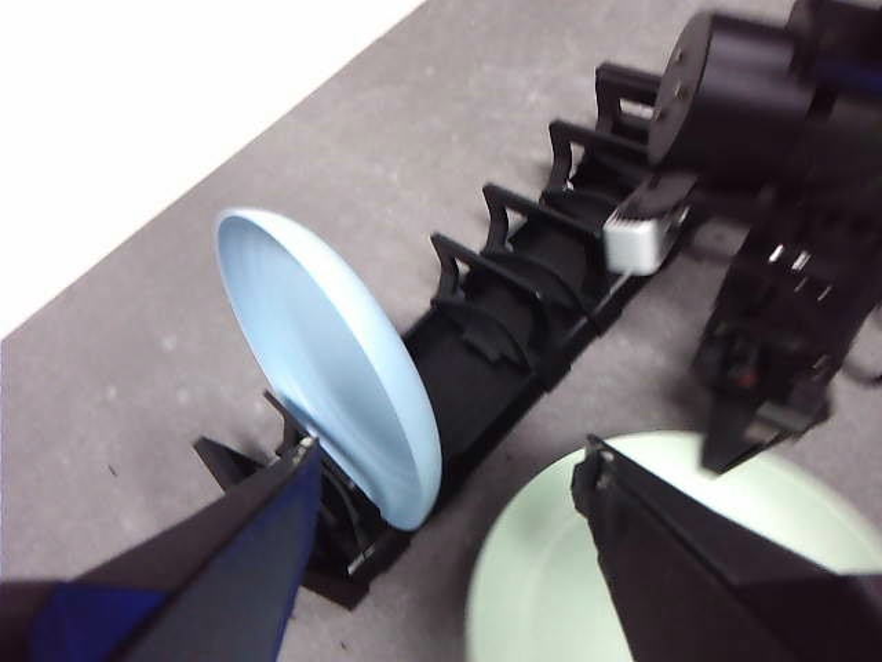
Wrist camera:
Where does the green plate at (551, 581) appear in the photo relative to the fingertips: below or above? The green plate at (551, 581) appears below the fingertips in the photo.
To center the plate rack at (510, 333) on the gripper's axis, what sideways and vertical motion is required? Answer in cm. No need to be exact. Aligning the claw with the plate rack at (510, 333) in gripper coordinates takes 4 cm to the right and 8 cm down.
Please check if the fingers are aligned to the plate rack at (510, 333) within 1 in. No.
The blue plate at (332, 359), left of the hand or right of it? Left for the blue plate at (332, 359).
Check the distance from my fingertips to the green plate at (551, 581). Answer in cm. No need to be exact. Close to 22 cm.
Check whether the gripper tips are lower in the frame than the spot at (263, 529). No.
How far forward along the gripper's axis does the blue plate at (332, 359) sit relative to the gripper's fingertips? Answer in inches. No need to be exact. Roughly 10 in ahead of the tips.
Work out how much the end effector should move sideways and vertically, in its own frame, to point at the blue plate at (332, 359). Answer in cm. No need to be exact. The alignment correction needed for the blue plate at (332, 359) in the gripper's frame is 8 cm to the left and 8 cm down.
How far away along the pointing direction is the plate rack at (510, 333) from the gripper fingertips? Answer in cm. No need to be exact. Something like 29 cm.
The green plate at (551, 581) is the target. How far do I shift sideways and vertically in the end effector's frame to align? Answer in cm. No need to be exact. Move 5 cm to the right and 16 cm down.
